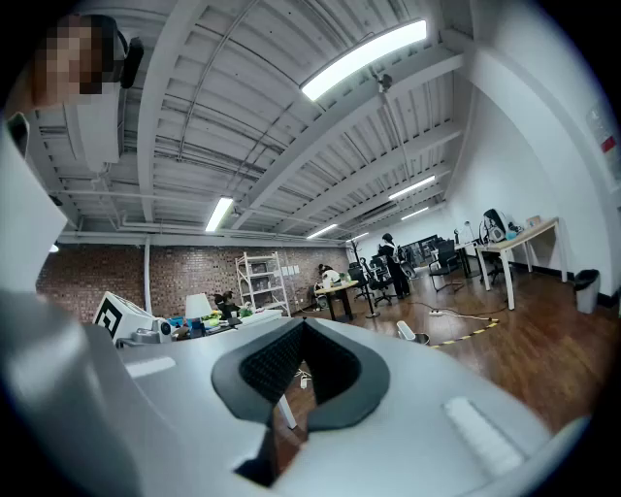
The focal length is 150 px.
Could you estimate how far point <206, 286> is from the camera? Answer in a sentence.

Point <206, 286> is at a depth of 2.98 metres.

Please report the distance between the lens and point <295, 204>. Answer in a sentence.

Seen from the camera, point <295, 204> lies at a depth of 3.86 metres.

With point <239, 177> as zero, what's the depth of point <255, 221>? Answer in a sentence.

The extra depth of point <255, 221> over point <239, 177> is 1.88 metres.

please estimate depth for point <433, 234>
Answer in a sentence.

The camera sees point <433, 234> at a depth of 4.47 metres.

